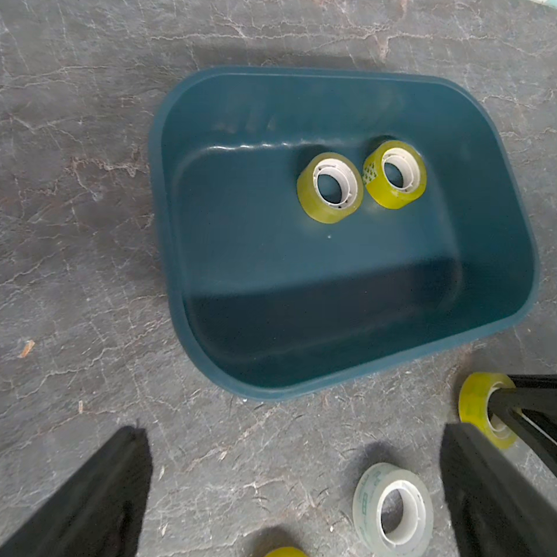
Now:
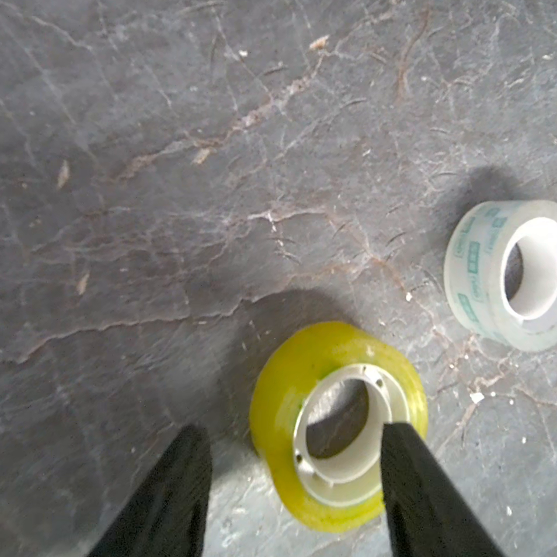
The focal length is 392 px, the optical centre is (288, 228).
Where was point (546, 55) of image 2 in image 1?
[407, 371]
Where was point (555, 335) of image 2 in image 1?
[415, 555]
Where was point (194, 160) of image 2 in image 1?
[219, 458]
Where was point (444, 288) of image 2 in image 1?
[353, 522]
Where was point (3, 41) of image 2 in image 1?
[144, 413]
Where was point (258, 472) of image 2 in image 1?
out of view
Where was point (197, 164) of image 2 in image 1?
[220, 460]
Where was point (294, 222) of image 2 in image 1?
[267, 487]
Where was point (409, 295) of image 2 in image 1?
[332, 528]
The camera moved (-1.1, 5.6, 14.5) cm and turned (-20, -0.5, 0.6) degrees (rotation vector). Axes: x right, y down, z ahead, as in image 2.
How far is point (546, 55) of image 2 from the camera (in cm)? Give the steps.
Match in image 1: (407, 371)
Lens distortion: small, but non-square pixels can throw off triangulation
Estimated depth ≈ 15.2 cm
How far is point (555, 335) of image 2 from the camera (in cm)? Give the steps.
Match in image 1: (415, 555)
Lens distortion: small, but non-square pixels can throw off triangulation
Estimated depth ≈ 13.2 cm
